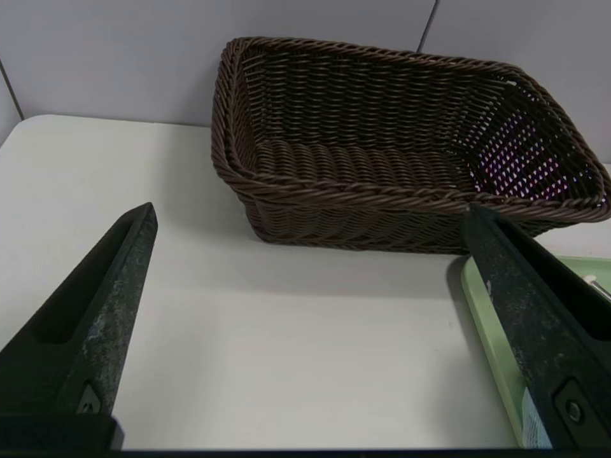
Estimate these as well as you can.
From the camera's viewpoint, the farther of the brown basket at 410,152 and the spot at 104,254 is the brown basket at 410,152.
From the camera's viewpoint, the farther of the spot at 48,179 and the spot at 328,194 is the spot at 48,179.
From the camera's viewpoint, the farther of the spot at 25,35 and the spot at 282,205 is the spot at 25,35.
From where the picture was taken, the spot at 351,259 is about 36.0 centimeters away.
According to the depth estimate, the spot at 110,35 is 36.6 centimeters from the camera.
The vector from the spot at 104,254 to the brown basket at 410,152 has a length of 40.2 centimeters.
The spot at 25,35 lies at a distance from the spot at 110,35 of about 8.0 centimeters.
